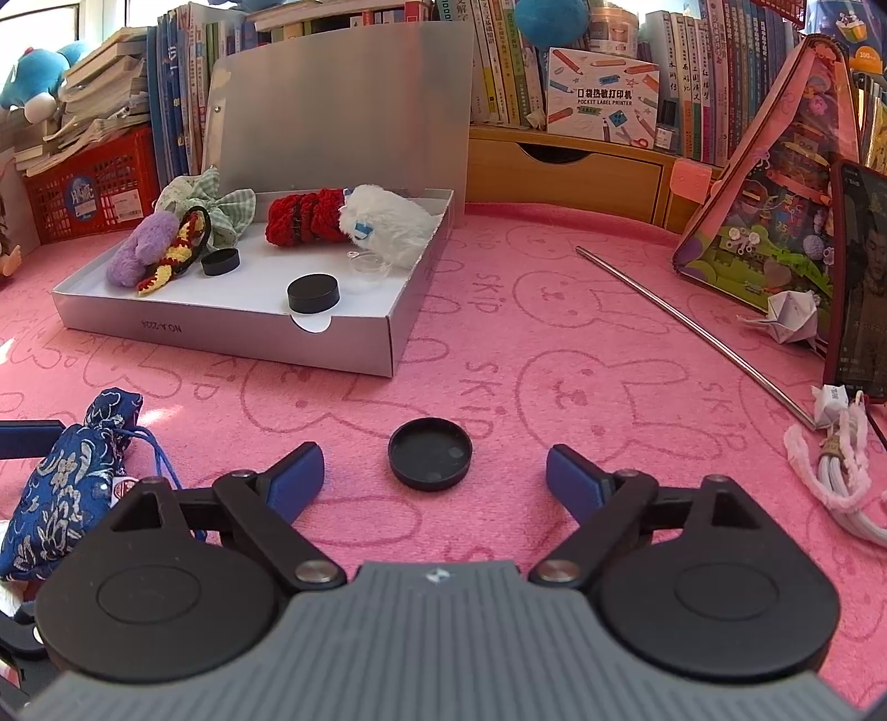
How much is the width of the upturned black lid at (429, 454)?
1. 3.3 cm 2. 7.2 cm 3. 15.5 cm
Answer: 1
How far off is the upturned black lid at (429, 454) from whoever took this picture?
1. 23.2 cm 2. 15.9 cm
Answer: 2
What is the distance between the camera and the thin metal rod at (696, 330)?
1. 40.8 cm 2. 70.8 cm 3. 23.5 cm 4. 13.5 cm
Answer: 3
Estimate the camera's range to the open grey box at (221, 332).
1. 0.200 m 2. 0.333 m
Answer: 1
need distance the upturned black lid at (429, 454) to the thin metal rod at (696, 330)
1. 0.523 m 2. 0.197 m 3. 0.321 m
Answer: 2
